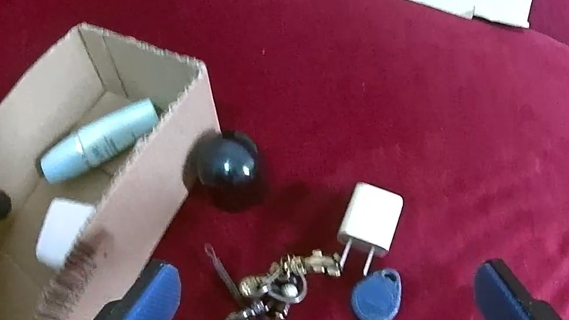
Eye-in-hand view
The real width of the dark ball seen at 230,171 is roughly 3.4 centimetres.
